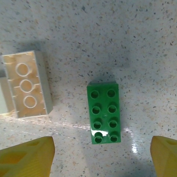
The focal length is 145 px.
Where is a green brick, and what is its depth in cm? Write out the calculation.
Location: (105, 112)
Endpoints: (89, 113), (120, 111)
Span in the image = √((120 - 89)² + (113 - 111)²) = 31 px
Real span ≈ 3.1 cm
Depth = focal length · real span / span in the image = 145 · 3.1 / 31 = 14.5 cm
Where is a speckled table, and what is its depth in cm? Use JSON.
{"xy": [166, 44], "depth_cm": 15.4}
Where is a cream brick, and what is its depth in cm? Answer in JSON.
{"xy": [27, 88], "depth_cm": 14.1}
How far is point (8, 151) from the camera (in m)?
0.071
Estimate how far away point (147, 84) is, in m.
0.162
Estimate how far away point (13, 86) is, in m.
0.140
